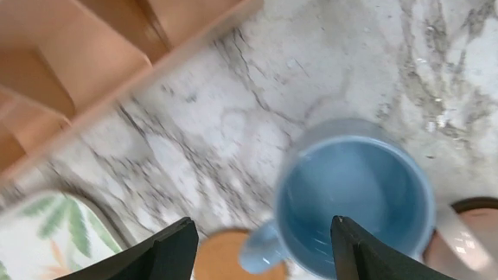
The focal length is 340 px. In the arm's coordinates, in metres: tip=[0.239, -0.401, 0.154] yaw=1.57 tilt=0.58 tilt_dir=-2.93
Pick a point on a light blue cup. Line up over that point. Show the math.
Light blue cup: pixel (344, 168)
Going straight down, the gripper lands at: (292, 153)
Error right in the image ≈ 0.042 m
Error up in the image ≈ -0.008 m
Image right, in the arm's axes = (cos(yaw), sin(yaw)) = (cos(1.57), sin(1.57)) = (0.001, 1.000)
Image up, in the arm's axes = (-sin(yaw), cos(yaw)) = (-1.000, 0.001)
Move = error right × image right + error up × image up = 0.042 × (0.001, 1.000) + (-0.008) × (-1.000, 0.001) = (0.008, 0.042) m
New position = tip + move = (0.239, -0.401) + (0.008, 0.042) = (0.247, -0.359) m
Length of the move = √(0.008² + 0.042²) = 0.043 m
Lined up before the move (within 0.02 m)? 0.043 ≥ 0.02, so no
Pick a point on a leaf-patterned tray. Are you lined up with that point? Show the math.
Leaf-patterned tray: pixel (54, 233)
Going straight down, the gripper lands at: (292, 153)
Error right in the image ≈ -0.233 m
Error up in the image ≈ -0.086 m
Image right, in the arm's axes = (cos(yaw), sin(yaw)) = (cos(1.57), sin(1.57)) = (0.001, 1.000)
Image up, in the arm's axes = (-sin(yaw), cos(yaw)) = (-1.000, 0.001)
Move = error right × image right + error up × image up = -0.233 × (0.001, 1.000) + (-0.086) × (-1.000, 0.001) = (0.086, -0.233) m
New position = tip + move = (0.239, -0.401) + (0.086, -0.233) = (0.325, -0.634) m
Length of the move = √(0.086² + (-0.233)²) = 0.248 m
Lined up (within 0.02 m)? 0.248 ≥ 0.02, so no
